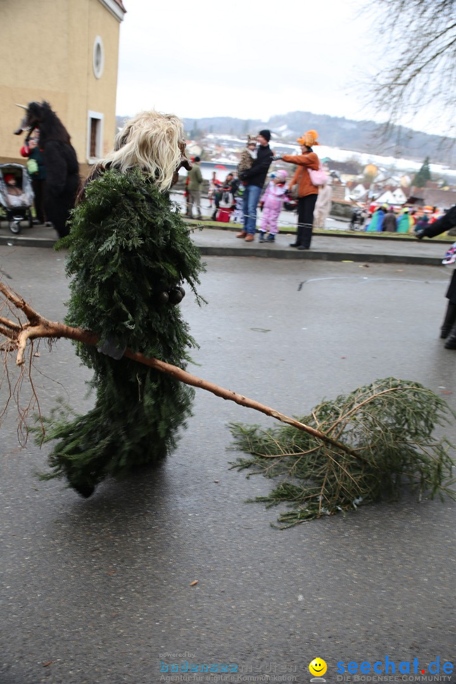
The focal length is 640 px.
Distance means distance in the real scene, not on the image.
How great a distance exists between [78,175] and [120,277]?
8.64 m

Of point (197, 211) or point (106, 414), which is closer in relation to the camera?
point (106, 414)

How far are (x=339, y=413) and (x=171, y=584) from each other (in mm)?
1601

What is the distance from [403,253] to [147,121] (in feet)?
38.9

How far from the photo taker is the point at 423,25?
15.3 m

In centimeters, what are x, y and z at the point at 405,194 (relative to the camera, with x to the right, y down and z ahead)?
(1576, -1307, 5638)

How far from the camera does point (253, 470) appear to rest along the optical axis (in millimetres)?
4117

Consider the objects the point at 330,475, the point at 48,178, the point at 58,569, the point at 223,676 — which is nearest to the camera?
the point at 223,676

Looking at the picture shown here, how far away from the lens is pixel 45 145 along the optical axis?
1062cm

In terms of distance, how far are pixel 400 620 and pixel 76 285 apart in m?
2.23

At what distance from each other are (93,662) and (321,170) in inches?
476

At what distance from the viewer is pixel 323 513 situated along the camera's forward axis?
3658 millimetres

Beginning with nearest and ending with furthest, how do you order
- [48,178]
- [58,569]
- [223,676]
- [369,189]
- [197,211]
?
[223,676], [58,569], [48,178], [197,211], [369,189]

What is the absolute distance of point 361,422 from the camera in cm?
388

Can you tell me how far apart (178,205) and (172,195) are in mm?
109

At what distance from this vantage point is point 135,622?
272 cm

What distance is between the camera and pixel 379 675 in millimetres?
2537

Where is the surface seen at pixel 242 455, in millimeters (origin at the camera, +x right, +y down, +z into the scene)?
(97, 771, 4309)

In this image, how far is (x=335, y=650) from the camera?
264cm

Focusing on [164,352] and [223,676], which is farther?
[164,352]

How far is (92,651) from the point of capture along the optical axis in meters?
2.55

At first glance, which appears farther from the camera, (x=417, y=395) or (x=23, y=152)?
(x=23, y=152)

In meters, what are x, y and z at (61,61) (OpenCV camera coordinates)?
(-4.67, -7.86, 17.78)
